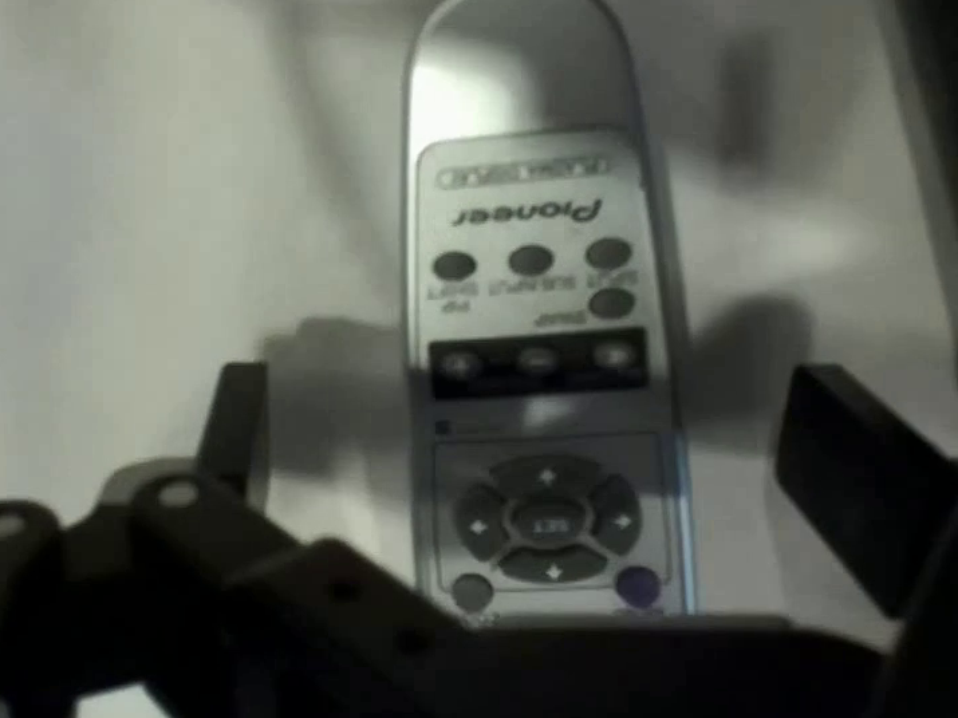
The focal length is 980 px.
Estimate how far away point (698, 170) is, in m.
0.168
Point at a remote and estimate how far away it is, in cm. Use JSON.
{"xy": [551, 524], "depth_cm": 16.5}
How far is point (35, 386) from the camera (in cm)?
18.9
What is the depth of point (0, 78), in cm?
17.8
